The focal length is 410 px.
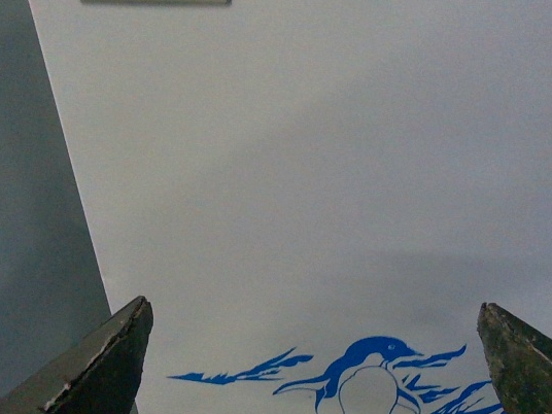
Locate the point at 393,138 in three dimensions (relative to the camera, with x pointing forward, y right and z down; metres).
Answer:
(0.204, 0.058, -0.034)

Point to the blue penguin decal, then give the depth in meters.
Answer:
(360, 391), 0.286 meters

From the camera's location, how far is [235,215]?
0.775 ft

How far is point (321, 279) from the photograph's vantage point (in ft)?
0.81

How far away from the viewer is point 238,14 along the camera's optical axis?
0.19m

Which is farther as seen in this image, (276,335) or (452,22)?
(276,335)

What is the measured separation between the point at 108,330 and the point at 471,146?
184 mm

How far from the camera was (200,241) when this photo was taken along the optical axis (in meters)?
0.25

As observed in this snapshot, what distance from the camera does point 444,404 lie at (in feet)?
0.91

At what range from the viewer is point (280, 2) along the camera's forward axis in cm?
18.4

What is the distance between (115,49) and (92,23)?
0.050ft

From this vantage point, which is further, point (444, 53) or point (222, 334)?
point (222, 334)

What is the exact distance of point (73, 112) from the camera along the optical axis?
8.77 inches

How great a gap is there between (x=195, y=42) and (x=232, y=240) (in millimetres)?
109

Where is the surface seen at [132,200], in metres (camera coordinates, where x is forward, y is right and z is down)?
(0.243, -0.085, -0.004)

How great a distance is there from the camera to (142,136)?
0.22 meters

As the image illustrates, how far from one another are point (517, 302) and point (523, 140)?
0.10 meters

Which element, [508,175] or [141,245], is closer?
[508,175]
